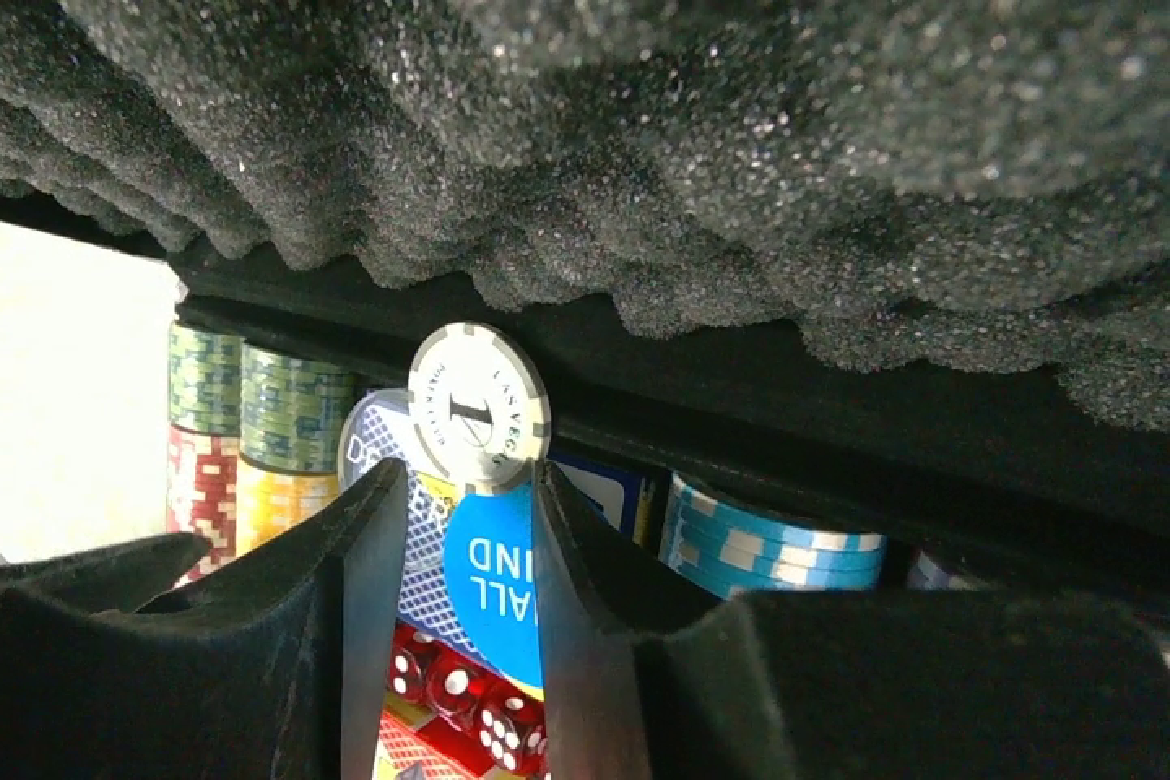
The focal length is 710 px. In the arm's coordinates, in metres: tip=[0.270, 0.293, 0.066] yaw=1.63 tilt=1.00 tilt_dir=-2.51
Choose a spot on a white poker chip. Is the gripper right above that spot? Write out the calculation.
White poker chip: pixel (478, 408)
Where the gripper would land: (497, 468)
Error right in the picture ~ -0.004 m
Error up in the picture ~ 0.013 m
Picture right, in the arm's axes = (cos(yaw), sin(yaw)) = (cos(1.63), sin(1.63)) = (-0.059, 0.998)
Picture up, in the arm's axes = (-sin(yaw), cos(yaw)) = (-0.998, -0.059)
Move = error right * picture right + error up * picture up = -0.004 * (-0.059, 0.998) + 0.013 * (-0.998, -0.059) = (-0.013, -0.005) m
Target = tip + move = (0.270, 0.293) + (-0.013, -0.005) = (0.257, 0.288) m
Length of the move = sqrt((-0.013)**2 + (-0.005)**2) = 0.014 m
Lined up (within 0.02 m)? 0.014 < 0.02, so yes
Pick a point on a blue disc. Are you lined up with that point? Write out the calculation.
Blue disc: pixel (494, 569)
Where the gripper would land: (497, 468)
Error right in the picture ~ -0.005 m
Error up in the picture ~ -0.026 m
Picture right, in the arm's axes = (cos(yaw), sin(yaw)) = (cos(1.63), sin(1.63)) = (-0.059, 0.998)
Picture up, in the arm's axes = (-sin(yaw), cos(yaw)) = (-0.998, -0.059)
Move = error right * picture right + error up * picture up = -0.005 * (-0.059, 0.998) + (-0.026) * (-0.998, -0.059) = (0.026, -0.003) m
Target = tip + move = (0.270, 0.293) + (0.026, -0.003) = (0.296, 0.290) m
Length of the move = sqrt(0.026**2 + (-0.003)**2) = 0.026 m
Lined up (within 0.02 m)? 0.026 >= 0.02, so no
